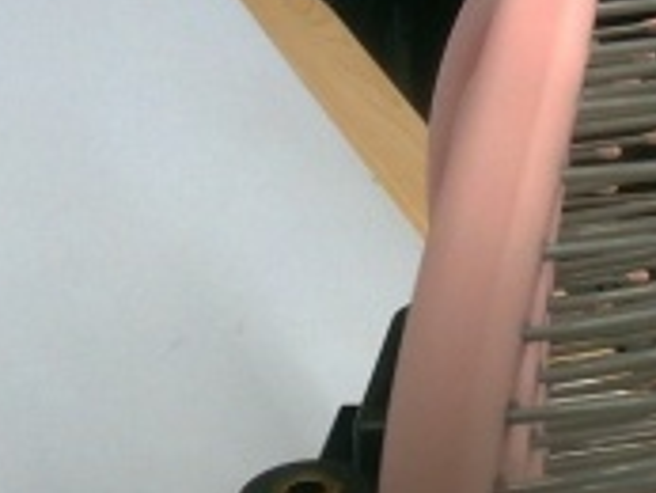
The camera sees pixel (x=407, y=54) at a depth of 1480 mm.
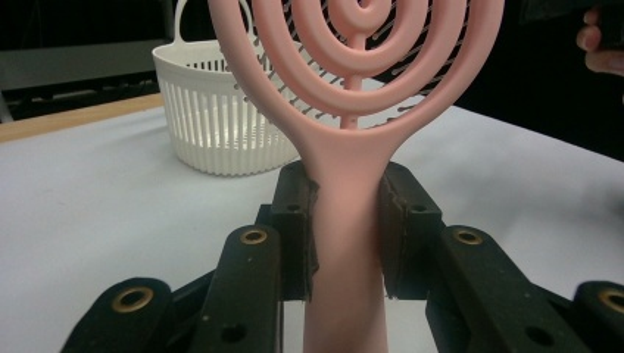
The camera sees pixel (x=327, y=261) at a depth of 87 mm.
